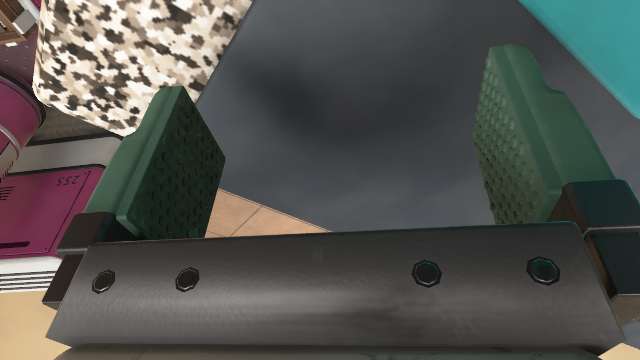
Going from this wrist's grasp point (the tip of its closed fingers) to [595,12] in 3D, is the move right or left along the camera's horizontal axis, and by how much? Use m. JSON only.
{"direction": "right", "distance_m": 0.066}

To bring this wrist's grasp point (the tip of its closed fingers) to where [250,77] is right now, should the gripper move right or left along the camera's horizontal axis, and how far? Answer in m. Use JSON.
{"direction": "left", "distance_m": 0.036}

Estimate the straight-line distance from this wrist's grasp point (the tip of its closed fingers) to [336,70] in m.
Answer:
0.039

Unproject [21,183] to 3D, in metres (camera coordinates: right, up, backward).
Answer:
(-0.869, -0.010, -1.079)

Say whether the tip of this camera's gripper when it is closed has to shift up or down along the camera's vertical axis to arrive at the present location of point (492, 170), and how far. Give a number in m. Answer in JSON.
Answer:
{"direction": "down", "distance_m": 0.021}

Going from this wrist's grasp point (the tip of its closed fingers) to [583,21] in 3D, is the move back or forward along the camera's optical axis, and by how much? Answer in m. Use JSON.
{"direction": "back", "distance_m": 0.032}

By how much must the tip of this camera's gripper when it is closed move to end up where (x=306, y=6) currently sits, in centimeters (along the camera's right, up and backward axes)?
(-1.0, 4.1, -0.9)

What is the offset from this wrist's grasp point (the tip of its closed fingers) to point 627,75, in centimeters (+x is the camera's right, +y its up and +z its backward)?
(8.6, 0.7, 1.9)

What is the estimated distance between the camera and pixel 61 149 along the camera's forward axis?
1152mm

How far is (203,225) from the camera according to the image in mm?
129

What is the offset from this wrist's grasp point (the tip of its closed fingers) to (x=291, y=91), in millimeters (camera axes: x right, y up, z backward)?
(-18, 17, -40)

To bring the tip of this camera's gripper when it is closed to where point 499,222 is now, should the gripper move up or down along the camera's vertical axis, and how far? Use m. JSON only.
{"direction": "down", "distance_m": 0.036}

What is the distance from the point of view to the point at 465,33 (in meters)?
0.145

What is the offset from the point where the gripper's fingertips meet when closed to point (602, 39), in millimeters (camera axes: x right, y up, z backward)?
(72, 15, 28)

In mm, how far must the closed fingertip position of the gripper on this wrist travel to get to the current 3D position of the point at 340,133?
61

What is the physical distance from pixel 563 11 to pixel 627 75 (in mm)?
34

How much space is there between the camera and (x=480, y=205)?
0.779 ft

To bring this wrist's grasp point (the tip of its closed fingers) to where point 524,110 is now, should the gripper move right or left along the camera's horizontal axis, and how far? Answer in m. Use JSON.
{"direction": "right", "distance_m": 0.044}
